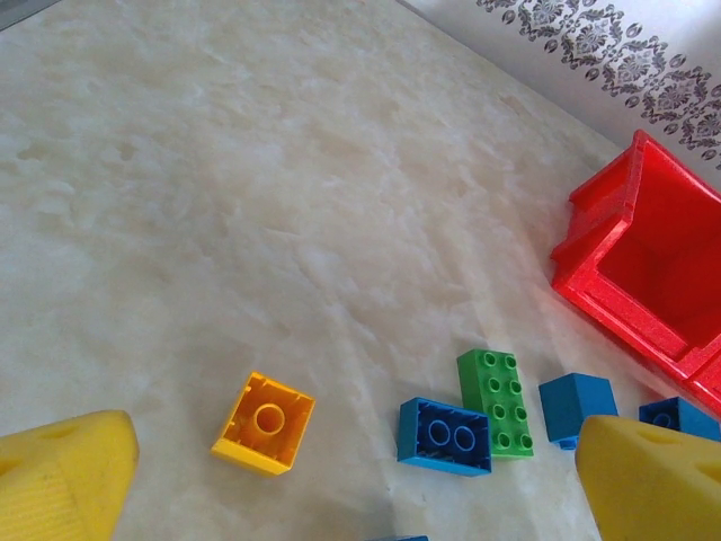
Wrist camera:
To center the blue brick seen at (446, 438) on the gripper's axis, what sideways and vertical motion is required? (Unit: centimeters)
right: 4.9 cm, then down: 11.2 cm
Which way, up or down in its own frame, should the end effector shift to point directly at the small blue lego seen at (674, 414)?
down
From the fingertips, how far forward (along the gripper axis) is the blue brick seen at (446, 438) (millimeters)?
106 mm
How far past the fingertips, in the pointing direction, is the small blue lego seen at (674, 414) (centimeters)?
16.9 cm
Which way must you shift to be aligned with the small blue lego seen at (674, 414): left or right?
right
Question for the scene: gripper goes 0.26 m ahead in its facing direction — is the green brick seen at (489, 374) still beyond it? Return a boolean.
false
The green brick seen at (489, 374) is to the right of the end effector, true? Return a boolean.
true
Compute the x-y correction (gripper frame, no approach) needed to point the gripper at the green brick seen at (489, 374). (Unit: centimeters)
right: 8.2 cm, then down: 10.3 cm
